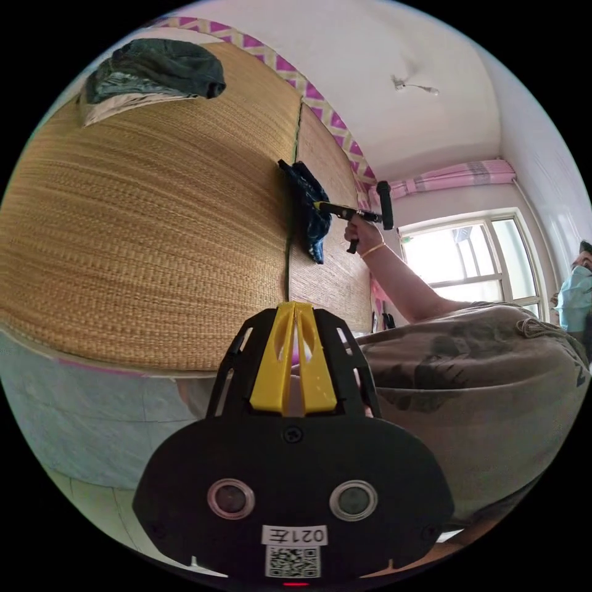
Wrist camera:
Between the point at 262,170 and the point at 148,235, the one that lies farther from the camera is the point at 262,170.
The depth at the point at 182,209 is 31.1 cm.
The distance from the camera to the point at 278,223 exceeds that to the point at 161,356 by 31.4 cm.
The camera's distance to the point at 342,243 is greater than its distance to the point at 309,272 by 32.8 cm.
